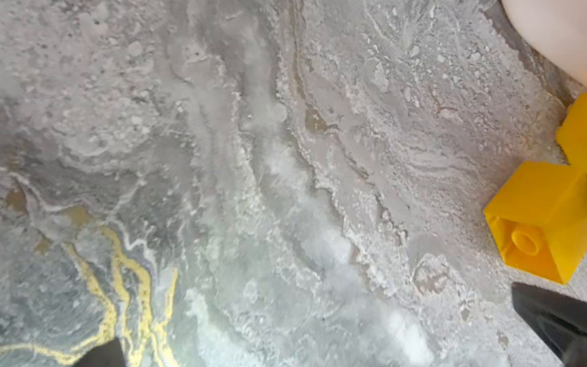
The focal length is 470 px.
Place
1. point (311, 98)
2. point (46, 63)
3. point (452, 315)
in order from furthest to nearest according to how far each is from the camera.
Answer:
point (452, 315)
point (311, 98)
point (46, 63)

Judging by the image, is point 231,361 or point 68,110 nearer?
point 68,110

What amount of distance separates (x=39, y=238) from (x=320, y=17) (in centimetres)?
10.5

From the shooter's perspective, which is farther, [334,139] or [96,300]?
[334,139]

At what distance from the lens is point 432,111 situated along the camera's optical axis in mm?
197

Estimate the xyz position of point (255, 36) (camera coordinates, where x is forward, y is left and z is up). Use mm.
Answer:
(155, 12, 46)

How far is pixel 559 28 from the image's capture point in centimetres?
18.5

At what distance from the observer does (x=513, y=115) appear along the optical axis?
0.223 m

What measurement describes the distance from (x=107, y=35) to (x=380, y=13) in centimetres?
9.8

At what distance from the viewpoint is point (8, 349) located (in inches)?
5.43

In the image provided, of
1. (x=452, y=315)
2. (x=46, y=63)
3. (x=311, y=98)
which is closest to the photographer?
(x=46, y=63)

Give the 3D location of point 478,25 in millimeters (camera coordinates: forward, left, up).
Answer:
(204, -86, 68)

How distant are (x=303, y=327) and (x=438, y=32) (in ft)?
0.402

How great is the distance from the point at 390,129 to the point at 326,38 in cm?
4.4

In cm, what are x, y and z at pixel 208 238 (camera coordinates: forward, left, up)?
(15.8, 2.6, -1.5)

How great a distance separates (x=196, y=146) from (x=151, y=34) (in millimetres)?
34

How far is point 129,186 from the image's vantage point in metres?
0.144

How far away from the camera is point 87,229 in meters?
0.141

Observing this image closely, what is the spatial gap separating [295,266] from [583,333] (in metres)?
0.099

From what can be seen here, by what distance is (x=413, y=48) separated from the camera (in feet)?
0.612

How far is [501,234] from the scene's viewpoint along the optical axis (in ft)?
0.713

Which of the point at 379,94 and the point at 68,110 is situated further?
the point at 379,94

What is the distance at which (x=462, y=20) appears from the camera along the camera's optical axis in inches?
7.81
